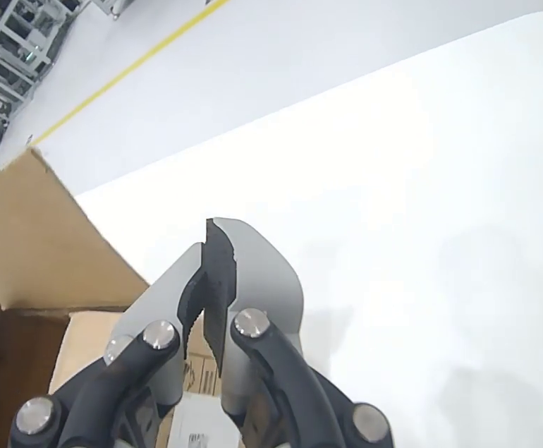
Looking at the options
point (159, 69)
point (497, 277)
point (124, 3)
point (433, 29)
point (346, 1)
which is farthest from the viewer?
point (124, 3)

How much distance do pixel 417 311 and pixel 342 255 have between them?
3.23 inches

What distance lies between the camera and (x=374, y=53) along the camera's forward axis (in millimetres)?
1235

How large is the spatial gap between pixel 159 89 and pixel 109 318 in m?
2.093

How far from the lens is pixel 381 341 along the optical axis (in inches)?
11.21

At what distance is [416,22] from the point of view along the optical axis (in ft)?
3.896

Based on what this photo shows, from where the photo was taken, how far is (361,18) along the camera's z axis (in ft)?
4.354

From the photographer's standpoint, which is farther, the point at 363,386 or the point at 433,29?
the point at 433,29

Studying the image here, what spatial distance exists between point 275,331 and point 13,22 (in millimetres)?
5569

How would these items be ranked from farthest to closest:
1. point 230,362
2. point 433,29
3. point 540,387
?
point 433,29, point 540,387, point 230,362

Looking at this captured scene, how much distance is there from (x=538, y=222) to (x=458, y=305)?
8.1 cm

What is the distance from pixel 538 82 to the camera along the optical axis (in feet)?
0.989

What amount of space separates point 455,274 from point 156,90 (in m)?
2.144

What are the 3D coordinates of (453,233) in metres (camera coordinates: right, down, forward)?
(0.142, 0.009, 0.291)

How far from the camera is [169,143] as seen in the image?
1.740 meters

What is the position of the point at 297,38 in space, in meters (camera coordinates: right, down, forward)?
(0.099, -0.774, 1.491)

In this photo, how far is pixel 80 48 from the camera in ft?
11.374

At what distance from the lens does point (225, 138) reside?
1.640ft

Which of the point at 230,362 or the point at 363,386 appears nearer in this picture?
the point at 230,362

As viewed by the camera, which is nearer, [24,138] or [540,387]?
[540,387]

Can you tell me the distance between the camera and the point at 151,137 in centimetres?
186.8

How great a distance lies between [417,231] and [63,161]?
294.4 centimetres

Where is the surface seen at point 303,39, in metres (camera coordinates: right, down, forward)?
(0.123, -0.756, 1.465)
